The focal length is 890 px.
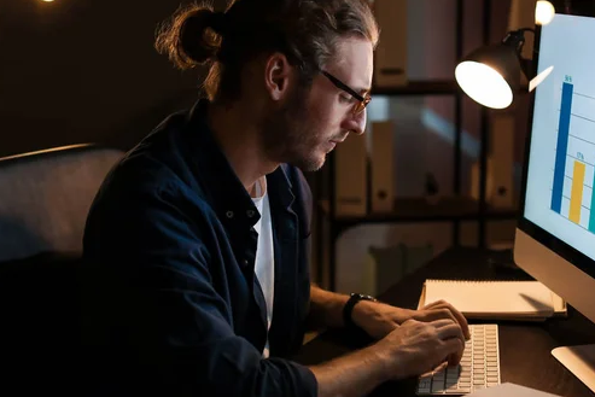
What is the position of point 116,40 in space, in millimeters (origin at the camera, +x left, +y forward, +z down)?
(656, 3221, -573)

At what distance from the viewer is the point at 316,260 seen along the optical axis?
11.4ft

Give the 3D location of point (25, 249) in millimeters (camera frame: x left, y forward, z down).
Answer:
(405, 1324, 76)

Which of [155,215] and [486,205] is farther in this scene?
[486,205]

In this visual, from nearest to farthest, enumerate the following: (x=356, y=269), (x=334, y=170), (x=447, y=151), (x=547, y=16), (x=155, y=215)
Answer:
(x=155, y=215) < (x=547, y=16) < (x=334, y=170) < (x=356, y=269) < (x=447, y=151)

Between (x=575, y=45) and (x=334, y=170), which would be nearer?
(x=575, y=45)

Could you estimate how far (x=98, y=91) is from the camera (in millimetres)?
3275

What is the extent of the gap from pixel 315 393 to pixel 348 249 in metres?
3.29

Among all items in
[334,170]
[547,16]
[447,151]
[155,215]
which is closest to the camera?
[155,215]

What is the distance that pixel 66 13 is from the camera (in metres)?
3.20

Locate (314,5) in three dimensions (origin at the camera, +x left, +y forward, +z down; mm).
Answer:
(-26, 1369, -297)

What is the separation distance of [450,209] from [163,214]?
7.19 feet

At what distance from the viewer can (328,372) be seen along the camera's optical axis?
4.02 feet

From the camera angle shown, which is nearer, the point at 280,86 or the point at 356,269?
the point at 280,86

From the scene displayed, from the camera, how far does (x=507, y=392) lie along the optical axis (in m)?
1.06

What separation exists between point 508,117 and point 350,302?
1876 millimetres

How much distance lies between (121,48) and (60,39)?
0.22 m

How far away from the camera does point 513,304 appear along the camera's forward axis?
5.04 feet

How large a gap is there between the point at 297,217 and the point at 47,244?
1.50 ft

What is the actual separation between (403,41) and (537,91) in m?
1.64

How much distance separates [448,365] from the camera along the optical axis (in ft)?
4.29

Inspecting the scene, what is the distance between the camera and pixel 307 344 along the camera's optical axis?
1.46m

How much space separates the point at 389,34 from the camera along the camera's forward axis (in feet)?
9.95
